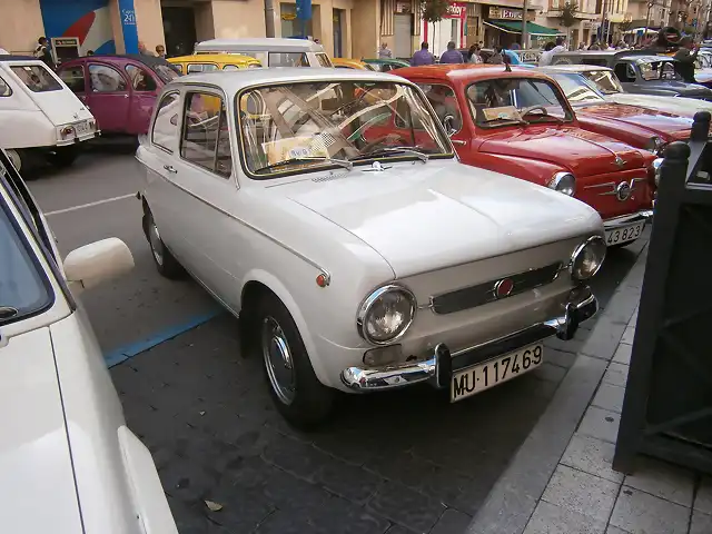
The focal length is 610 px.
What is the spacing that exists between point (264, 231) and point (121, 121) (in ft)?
31.4

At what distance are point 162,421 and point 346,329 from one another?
1433 mm

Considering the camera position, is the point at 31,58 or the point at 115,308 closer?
the point at 115,308

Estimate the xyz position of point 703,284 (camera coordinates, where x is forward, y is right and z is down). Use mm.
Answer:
(2471, 1411, 70)

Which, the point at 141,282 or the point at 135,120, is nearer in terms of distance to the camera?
the point at 141,282

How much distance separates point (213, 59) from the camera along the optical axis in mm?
11797

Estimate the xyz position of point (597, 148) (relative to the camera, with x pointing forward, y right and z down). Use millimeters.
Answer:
(5438, 2161, -1058)

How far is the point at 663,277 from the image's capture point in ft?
8.17

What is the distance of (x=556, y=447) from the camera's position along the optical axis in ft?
10.1

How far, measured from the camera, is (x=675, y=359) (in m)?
2.63

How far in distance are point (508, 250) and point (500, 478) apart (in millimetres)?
1081

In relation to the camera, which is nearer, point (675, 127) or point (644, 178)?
point (644, 178)

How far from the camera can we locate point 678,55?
12.5 m

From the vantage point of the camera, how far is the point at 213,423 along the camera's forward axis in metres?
3.37

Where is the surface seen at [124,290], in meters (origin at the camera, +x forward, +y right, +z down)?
(5.24, -2.00, 0.21)

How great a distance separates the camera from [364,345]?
2631 millimetres

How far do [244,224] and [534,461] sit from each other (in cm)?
192

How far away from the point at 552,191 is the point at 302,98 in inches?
63.7

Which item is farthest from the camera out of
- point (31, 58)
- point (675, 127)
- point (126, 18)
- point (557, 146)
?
point (126, 18)

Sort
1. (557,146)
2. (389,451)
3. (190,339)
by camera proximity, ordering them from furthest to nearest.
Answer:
(557,146)
(190,339)
(389,451)

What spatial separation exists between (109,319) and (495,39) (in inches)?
1593

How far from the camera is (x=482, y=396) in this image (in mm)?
3582

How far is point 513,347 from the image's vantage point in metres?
3.02
